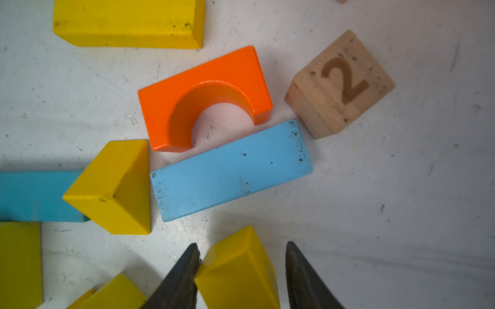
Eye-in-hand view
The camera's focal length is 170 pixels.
Is the orange arch seen at (206, 99) within a radius of 7 inches around the gripper fingertips?
yes

Is the blue bar seen at (232, 171) within a radius of 0.8 inches around the gripper fingertips?
no

